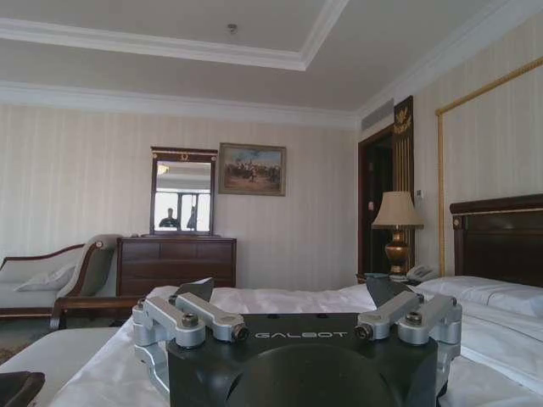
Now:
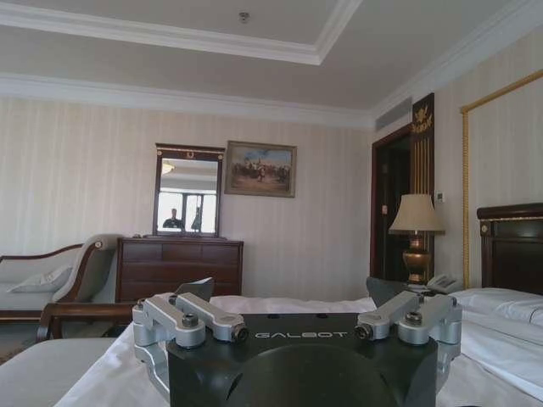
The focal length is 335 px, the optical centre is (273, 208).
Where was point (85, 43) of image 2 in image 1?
[82, 54]
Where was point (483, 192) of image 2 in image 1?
[456, 188]
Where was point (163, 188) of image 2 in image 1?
[159, 188]
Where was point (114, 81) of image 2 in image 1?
[110, 88]
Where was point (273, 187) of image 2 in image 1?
[264, 186]
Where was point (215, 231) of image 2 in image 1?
[209, 229]
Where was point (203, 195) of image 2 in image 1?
[197, 194]
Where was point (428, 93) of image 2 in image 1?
[408, 96]
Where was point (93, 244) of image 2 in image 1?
[94, 244]
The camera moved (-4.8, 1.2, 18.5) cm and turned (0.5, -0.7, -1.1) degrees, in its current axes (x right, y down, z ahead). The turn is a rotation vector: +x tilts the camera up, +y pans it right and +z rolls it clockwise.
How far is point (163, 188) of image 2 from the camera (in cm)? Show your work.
Same point in image 1: (159, 188)
Lens distortion: small
Corrected for the turn = (159, 188) rotated by (-0.5, 0.7, 1.1) degrees = (164, 189)
Disparity in x = 164 - 163 = 1 px, too small to triangulate
Depth ≈ 354.1 cm
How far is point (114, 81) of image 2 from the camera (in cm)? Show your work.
Same point in image 1: (110, 88)
Lens distortion: small
Corrected for the turn = (110, 88) rotated by (-0.5, 0.7, 1.1) degrees = (118, 89)
Disparity in y = 89 - 81 = 8 px, too small to triangulate
Depth ≈ 343.3 cm
